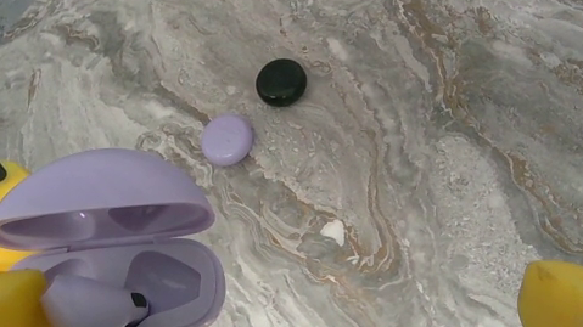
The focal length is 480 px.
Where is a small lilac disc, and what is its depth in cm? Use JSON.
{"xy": [226, 137], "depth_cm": 43.9}
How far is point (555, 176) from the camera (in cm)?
36.0
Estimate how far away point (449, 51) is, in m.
0.434
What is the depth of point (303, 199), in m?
0.409
